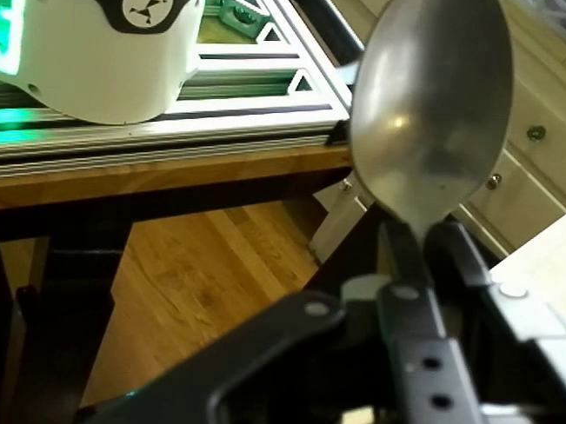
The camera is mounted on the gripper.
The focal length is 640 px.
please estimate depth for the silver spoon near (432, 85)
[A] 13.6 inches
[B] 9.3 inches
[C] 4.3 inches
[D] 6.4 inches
[D]
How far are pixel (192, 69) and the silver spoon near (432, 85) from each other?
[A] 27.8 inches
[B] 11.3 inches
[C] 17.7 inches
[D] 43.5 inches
[C]
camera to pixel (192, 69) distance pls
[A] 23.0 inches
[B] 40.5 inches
[A]
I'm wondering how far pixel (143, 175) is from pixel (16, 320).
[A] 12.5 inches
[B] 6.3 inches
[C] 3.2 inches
[A]
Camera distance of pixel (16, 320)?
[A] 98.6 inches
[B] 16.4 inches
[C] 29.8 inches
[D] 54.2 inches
[C]
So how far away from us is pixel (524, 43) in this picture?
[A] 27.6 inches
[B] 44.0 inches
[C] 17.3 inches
[B]
